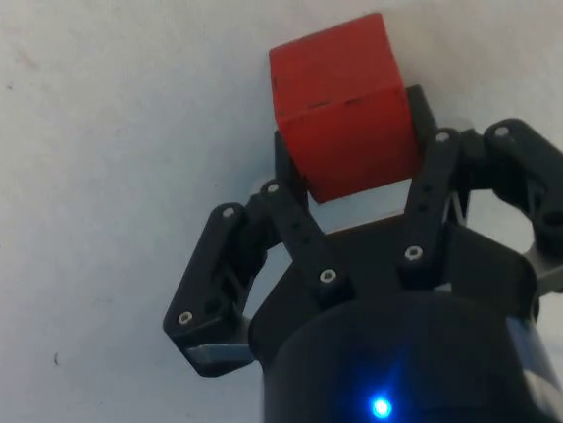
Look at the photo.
(1) Tell which is farther away: point column 216, row 30 or point column 12, row 240. Answer in a sentence.
Solution: From the camera's viewpoint, the farther of point column 216, row 30 and point column 12, row 240 is point column 12, row 240.
(2) So how far away from us is point column 41, row 288 in this picture? Roughly is fine. Tell me briefly.
Solution: The scene depth at point column 41, row 288 is 0.36 m.
(3) Depth-wise, point column 55, row 322 or point column 148, row 412: which comes first? Answer in a sentence.
Solution: Between point column 148, row 412 and point column 55, row 322, the nearer to the camera turns out to be point column 55, row 322.
(4) Could you tell me how far apart point column 216, row 30 and point column 55, row 322 really are? Roughly is fine. Answer in a sentence.
Solution: A straight line from point column 216, row 30 to point column 55, row 322 would be 0.23 m long.
(5) Is it more than 0.1 m from the camera to point column 542, row 128?
Solution: yes
(6) I want to know how far point column 41, row 288 is from point column 148, row 412. Roughly is fine. Answer in a sentence.
Solution: As the crow flies, point column 41, row 288 to point column 148, row 412 is 0.18 m.
(7) Report the point-to-point distance between point column 75, row 237 and point column 12, row 240. Roughly is fine. Answer in a sentence.
Solution: The distance separating point column 75, row 237 and point column 12, row 240 is roughly 0.03 m.
